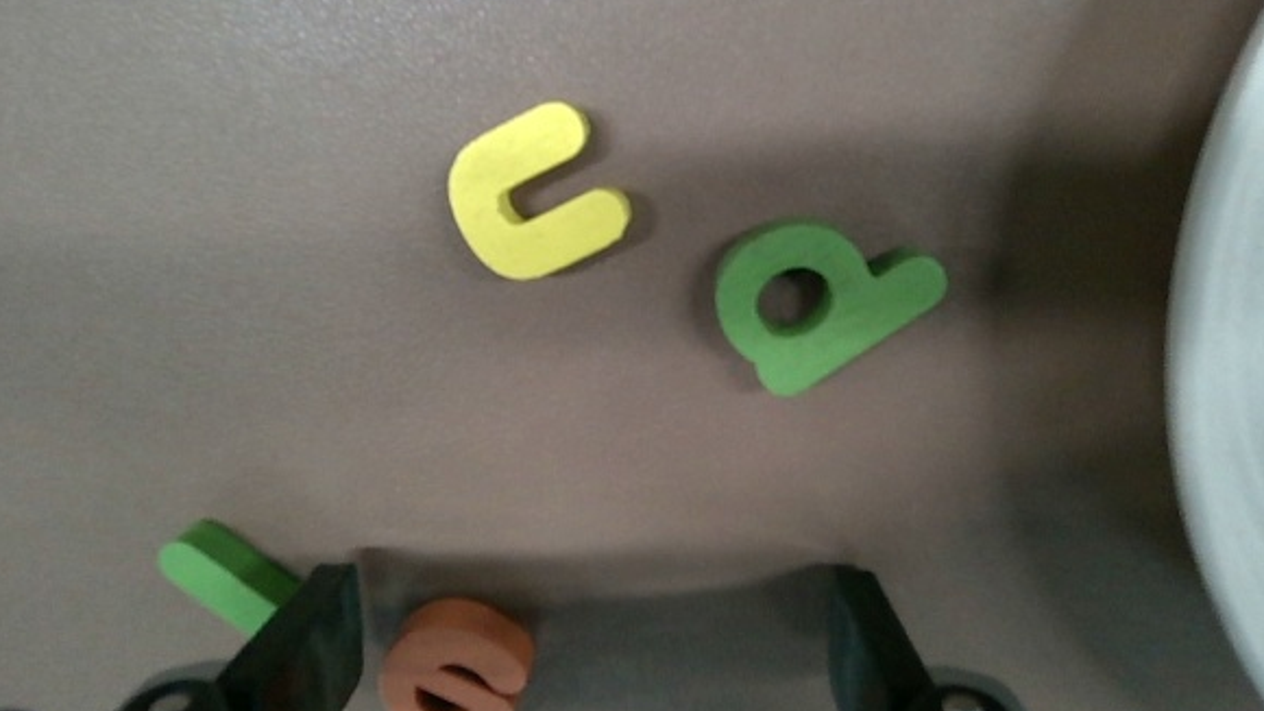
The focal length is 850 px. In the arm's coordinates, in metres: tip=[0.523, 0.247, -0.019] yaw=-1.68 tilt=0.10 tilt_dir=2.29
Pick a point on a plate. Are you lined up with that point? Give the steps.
Plate: at (1260, 288)
Going straight down, the gripper lands at: (603, 594)
Gap right in the picture ≈ 0.098 m
Gap up in the picture ≈ 0.066 m
Picture right, in the arm's axes = (cos(yaw), sin(yaw)) = (cos(-1.68), sin(-1.68)) = (-0.109, -0.994)
Picture up, in the arm's axes = (-sin(yaw), cos(yaw)) = (0.994, -0.109)
Move = gap right × picture right + gap up × picture up = 0.098 × (-0.109, -0.994) + 0.066 × (0.994, -0.109) = (0.055, -0.105) m
Goal = tip + move = (0.523, 0.247) + (0.055, -0.105) = (0.578, 0.142) m
Distance to move = √(0.055² + (-0.105)²) = 0.119 m
Lined up (within 0.02 m)? 0.119 ≥ 0.02, so no
